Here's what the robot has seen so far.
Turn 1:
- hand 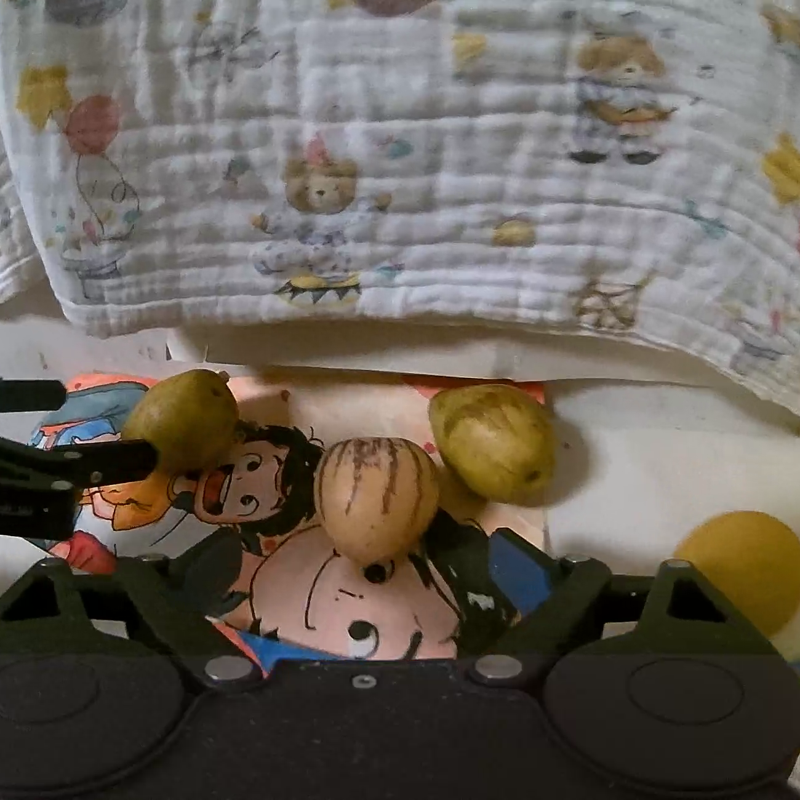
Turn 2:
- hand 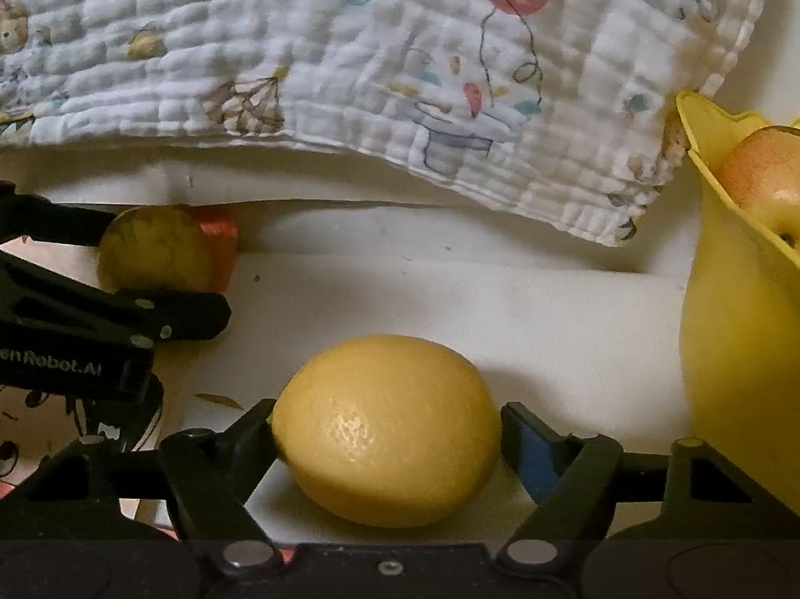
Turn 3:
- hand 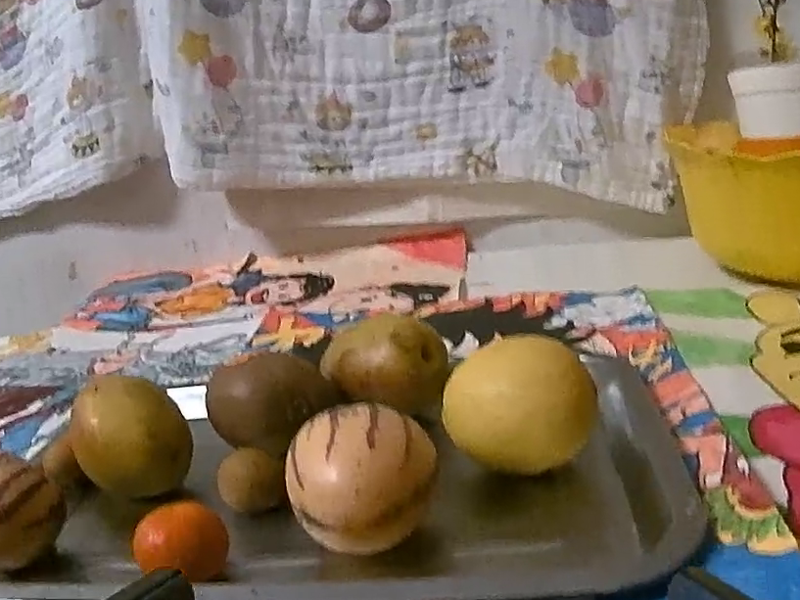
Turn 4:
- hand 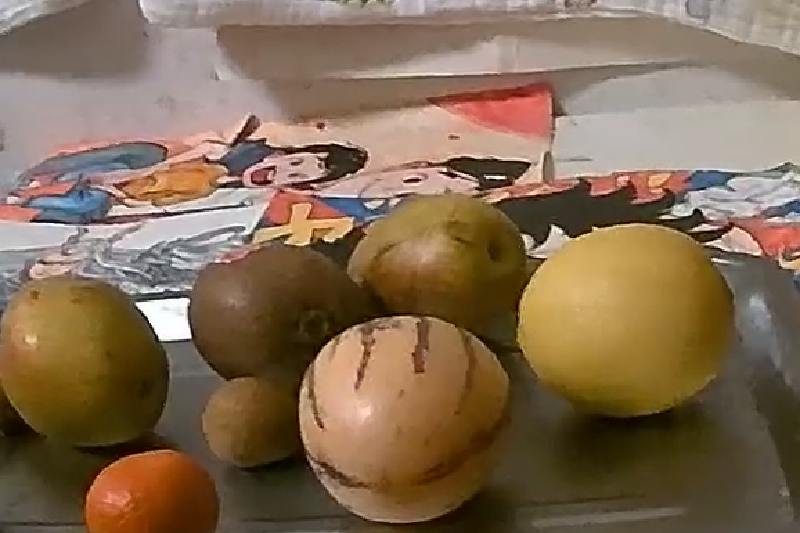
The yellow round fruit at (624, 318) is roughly 2.4 inches across.
